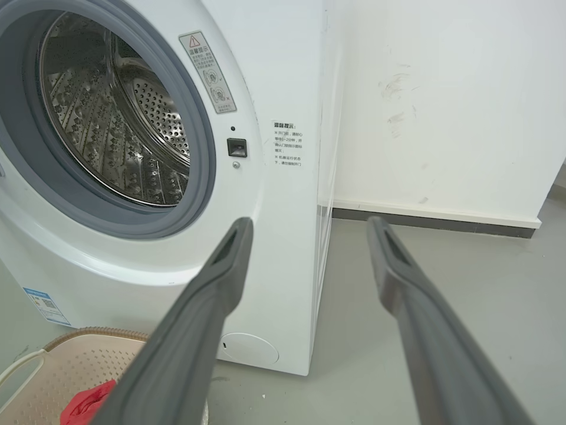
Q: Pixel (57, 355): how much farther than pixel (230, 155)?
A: 162 mm
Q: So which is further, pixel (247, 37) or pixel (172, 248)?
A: pixel (172, 248)
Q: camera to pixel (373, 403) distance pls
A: 537 mm
